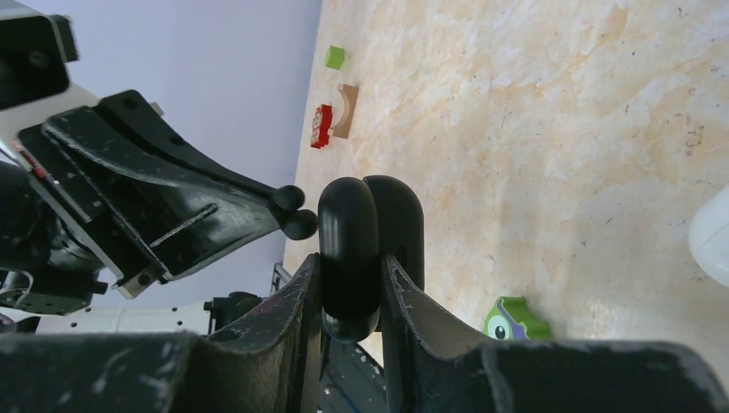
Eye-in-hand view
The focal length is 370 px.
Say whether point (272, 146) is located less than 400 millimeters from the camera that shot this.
No.
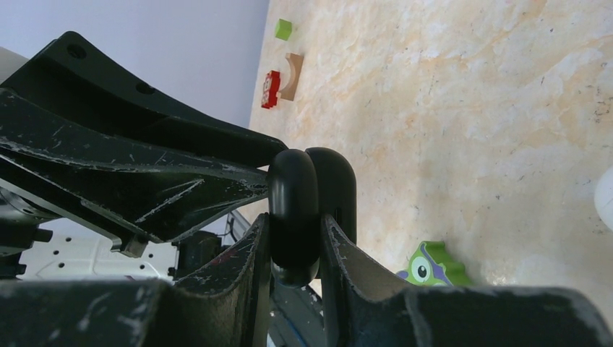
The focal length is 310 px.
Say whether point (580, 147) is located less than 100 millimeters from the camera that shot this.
No.
